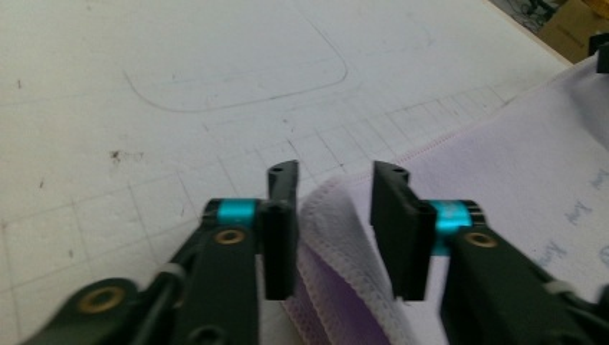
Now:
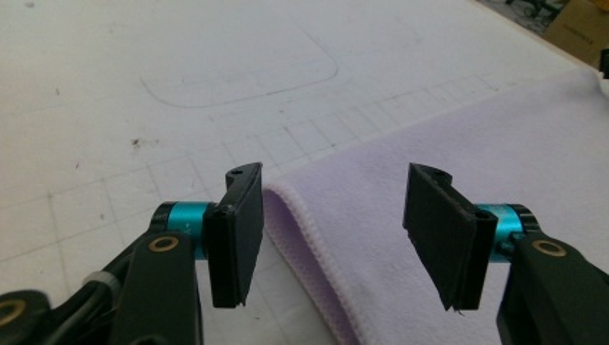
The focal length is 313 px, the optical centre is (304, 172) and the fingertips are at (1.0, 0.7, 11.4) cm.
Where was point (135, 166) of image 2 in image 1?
[114, 186]
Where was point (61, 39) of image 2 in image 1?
[25, 14]
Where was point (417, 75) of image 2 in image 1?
[429, 83]
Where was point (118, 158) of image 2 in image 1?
[93, 176]
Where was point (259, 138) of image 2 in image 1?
[260, 154]
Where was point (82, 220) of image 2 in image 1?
[45, 259]
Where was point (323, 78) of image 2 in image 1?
[331, 81]
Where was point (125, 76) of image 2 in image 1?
[105, 68]
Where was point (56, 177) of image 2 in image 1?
[14, 199]
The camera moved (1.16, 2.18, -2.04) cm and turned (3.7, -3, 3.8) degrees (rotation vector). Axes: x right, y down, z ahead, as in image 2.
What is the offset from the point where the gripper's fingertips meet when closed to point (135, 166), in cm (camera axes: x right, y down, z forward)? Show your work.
Match in image 1: (114, 186)
Lens distortion: small
Corrected for the turn = (114, 186) rotated by (-3.7, 3, -3.8) degrees = (137, 217)
Shift in y = 217 - 166 = 51 px
Pixels from centre = 217 - 172 = 45 px
Depth = (focal length × move down - pixels from centre × move ahead) / shift = (313 × 2.18 - 45 × (-2.04)) / 51 = (682.34 - (-91.8)) / 51 = 774.14 / 51 = 15.2 cm
Right of the camera = (x - centre x) × depth / focal length = (135 - 304) × 15.2 / 313 = -8.2 cm
Down from the camera = (y - centre y) × depth / focal length = (166 - 172) × 15.2 / 313 = -0.3 cm
From the fingertips = (right, down, depth) - fingertips = (-8.2, -0.3, 15.2) - (1.0, 0.7, 11.4) = (-9.2, -1.0, 3.8) cm
Is that point where the fingertips would close? no
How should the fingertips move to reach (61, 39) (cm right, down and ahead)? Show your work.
Match in image 1: (25, 14)
Lens distortion: small
Corrected for the turn = (25, 14) rotated by (-3.7, 3, -3.8) degrees = (52, 61)
Shift in y = 61 - 39 = 22 px
Pixels from centre = 61 - 172 = -111 px
Depth = (focal length × move down - pixels from centre × move ahead) / shift = (313 × 2.18 - (-111) × (-2.04)) / 22 = (682.34 - 226.44) / 22 = 455.9 / 22 = 20.7 cm
Right of the camera ≈ -16.3 cm
Down from the camera ≈ -8.9 cm
From the fingertips = (right, down, depth) - fingertips = (-16.3, -8.9, 20.7) - (1.0, 0.7, 11.4) = (-17.3, -9.6, 9.3) cm
Is that point where the fingertips would close? no
